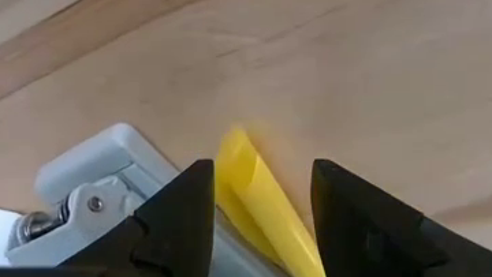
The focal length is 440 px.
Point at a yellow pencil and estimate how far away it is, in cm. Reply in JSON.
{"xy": [254, 195], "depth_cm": 12.0}
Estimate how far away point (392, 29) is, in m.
0.10
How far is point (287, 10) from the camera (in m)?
0.10
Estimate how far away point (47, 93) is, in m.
0.11
